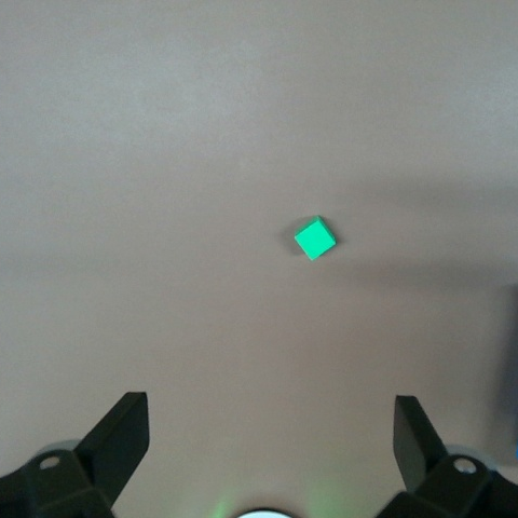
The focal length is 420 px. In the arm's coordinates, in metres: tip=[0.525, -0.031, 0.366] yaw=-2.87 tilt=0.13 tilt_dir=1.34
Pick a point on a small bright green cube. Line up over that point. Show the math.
Small bright green cube: pixel (314, 237)
Spot straight below the gripper: (307, 257)
Gap right in the image ≈ 0.009 m
Gap up in the image ≈ 0.024 m
Image right, in the arm's axes = (cos(yaw), sin(yaw)) = (cos(-2.87), sin(-2.87)) = (-0.963, -0.268)
Image up, in the arm's axes = (-sin(yaw), cos(yaw)) = (0.268, -0.963)
Move = gap right × image right + gap up × image up = 0.009 × (-0.963, -0.268) + 0.024 × (0.268, -0.963) = (-0.002, -0.026) m
New position = tip + move = (0.525, -0.031) + (-0.002, -0.026) = (0.523, -0.057) m
Length of the move = √((-0.002)² + (-0.026)²) = 0.026 m
Already lined up (within 0.02 m)? 0.026 ≥ 0.02, so no
